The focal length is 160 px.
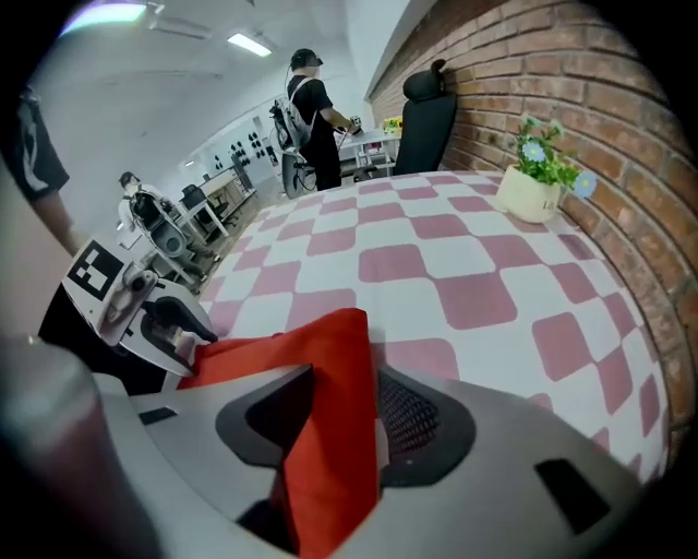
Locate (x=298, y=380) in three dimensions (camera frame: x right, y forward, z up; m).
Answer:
(-0.030, 0.095, -0.061)

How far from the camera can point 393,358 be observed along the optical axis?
139 mm

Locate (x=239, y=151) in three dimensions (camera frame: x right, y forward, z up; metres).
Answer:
(-2.847, 3.253, 3.611)

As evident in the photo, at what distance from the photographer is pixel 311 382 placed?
107 millimetres

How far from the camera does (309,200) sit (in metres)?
0.431

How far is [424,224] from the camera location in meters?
0.245

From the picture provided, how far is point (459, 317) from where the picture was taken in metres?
0.144

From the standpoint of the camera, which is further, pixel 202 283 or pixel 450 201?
pixel 202 283

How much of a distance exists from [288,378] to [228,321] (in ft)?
0.642

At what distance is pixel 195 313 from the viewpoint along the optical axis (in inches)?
6.68

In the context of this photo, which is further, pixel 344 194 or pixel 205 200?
pixel 205 200

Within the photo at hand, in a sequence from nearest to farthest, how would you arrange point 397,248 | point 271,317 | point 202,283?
point 271,317
point 397,248
point 202,283

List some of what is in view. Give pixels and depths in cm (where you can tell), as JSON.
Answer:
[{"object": "red fabric", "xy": [317, 351], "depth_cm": 13.1}, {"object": "person", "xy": [310, 110]}]

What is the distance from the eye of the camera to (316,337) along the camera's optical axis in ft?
0.443

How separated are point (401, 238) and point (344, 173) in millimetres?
965

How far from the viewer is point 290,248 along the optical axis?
0.295 m

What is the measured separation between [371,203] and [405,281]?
220 mm

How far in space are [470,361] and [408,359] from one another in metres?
0.057
